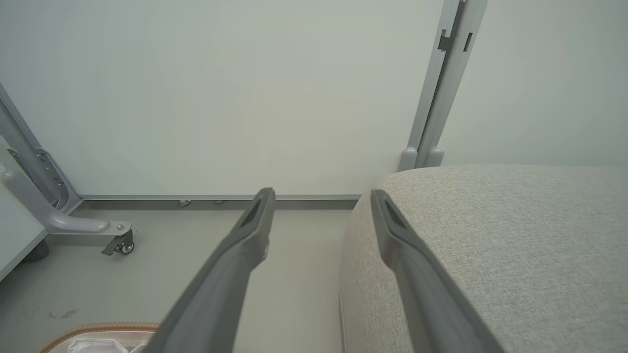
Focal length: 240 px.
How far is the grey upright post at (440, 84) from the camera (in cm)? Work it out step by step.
Physical size ≈ 8.2 cm
Edge pixels: (424, 80), (458, 90)
Apparent size = √((458 − 424)² + (90 − 80)²) = 35 px
Distance from the camera = focal length × physical size ÷ apparent size = 240 × 8.2 ÷ 35 = 56.2 cm
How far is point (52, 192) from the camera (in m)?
0.629
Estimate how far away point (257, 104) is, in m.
0.544
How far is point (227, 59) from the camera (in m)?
0.487
